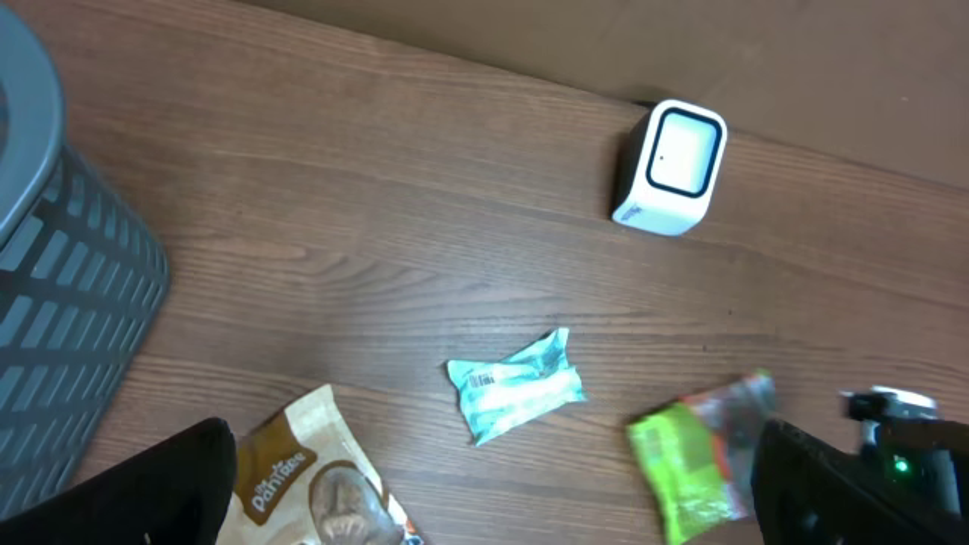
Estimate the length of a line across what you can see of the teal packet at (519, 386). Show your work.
Real span ≈ 12.5 cm
Opposite edges: (460, 404), (576, 369)
Apparent span = √((576 − 460)² + (404 − 369)²) = 121 px
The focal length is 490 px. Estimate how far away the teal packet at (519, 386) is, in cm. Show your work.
Depth = focal length × real span / apparent span = 490 × 12.5 / 121 = 50.6 cm
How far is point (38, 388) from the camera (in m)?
0.30
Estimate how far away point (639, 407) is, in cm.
52.6
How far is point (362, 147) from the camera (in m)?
0.52
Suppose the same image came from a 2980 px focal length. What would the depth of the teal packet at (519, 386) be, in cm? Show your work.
Depth = focal length × real span / apparent span = 2980 × 12.5 / 121 = 307.9 cm
